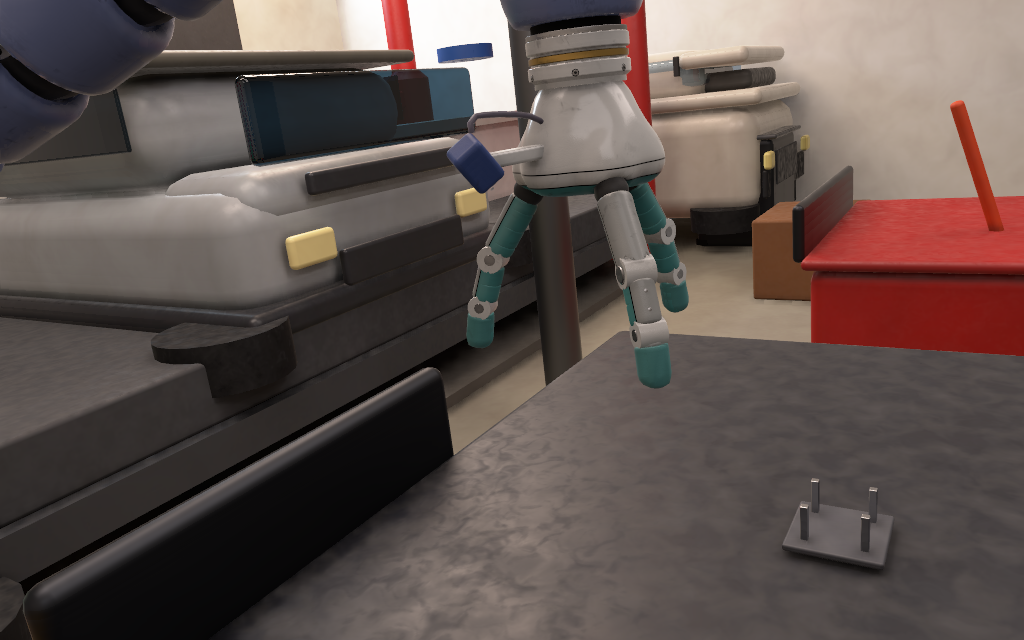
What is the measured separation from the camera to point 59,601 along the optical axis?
0.664 m

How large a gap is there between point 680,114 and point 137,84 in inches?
187.90

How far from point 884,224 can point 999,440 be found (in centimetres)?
212.3

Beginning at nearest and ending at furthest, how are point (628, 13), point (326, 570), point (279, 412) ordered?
point (628, 13) < point (326, 570) < point (279, 412)

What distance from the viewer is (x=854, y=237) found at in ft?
9.025

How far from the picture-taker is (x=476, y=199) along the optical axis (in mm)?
4173

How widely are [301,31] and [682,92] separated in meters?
5.516

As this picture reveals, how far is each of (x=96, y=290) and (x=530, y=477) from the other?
318.4 centimetres

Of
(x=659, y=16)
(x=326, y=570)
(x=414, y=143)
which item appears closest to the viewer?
(x=326, y=570)

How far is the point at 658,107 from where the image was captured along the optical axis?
6782mm

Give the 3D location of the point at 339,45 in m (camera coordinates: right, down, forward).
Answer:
(-2.374, -3.778, 10.456)

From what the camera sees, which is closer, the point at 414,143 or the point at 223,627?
the point at 223,627

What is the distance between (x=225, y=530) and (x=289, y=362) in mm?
2267

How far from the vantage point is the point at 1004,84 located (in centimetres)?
685.9

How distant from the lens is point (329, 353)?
10.837ft

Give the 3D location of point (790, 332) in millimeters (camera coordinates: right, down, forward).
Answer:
(1653, 74, 4510)

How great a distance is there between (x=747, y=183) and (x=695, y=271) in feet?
3.314

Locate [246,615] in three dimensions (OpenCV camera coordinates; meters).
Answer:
(-0.288, 0.320, 0.823)

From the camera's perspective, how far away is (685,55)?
6.646m

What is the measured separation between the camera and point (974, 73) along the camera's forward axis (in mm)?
6950

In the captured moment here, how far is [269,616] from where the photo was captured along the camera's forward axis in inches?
32.16

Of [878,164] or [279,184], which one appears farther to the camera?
[878,164]

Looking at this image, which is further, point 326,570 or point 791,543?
point 326,570
